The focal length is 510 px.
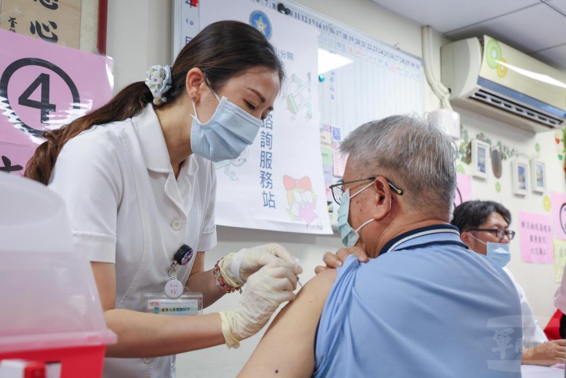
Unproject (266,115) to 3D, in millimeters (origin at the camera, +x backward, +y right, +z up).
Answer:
(-1477, -47, 214)

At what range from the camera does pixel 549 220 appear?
4.21 m

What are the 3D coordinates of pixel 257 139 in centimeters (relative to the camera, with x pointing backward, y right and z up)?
(-229, -11, 22)

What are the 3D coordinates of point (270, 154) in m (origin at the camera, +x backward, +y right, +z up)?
(-2.35, -0.06, 0.16)

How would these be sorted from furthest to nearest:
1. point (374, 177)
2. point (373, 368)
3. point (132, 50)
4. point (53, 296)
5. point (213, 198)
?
point (132, 50) → point (213, 198) → point (374, 177) → point (373, 368) → point (53, 296)

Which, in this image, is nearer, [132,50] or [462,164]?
[132,50]

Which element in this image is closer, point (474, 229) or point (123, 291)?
point (123, 291)

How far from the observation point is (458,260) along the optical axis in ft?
3.35

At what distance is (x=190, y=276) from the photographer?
1550 mm

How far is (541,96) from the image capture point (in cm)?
373

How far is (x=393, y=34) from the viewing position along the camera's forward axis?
3135 millimetres

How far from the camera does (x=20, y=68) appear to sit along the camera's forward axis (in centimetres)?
162

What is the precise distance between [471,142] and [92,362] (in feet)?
11.4

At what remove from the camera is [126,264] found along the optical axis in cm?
122

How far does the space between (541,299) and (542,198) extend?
830 mm

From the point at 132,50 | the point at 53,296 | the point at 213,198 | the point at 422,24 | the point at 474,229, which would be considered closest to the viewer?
the point at 53,296

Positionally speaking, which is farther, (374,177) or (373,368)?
(374,177)

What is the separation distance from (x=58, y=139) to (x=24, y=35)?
0.64 meters

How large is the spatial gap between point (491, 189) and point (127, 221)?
10.3ft

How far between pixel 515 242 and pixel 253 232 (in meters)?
2.39

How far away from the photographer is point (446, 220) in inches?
45.4

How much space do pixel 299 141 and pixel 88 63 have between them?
3.46ft

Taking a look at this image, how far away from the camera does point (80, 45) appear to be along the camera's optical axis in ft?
5.89
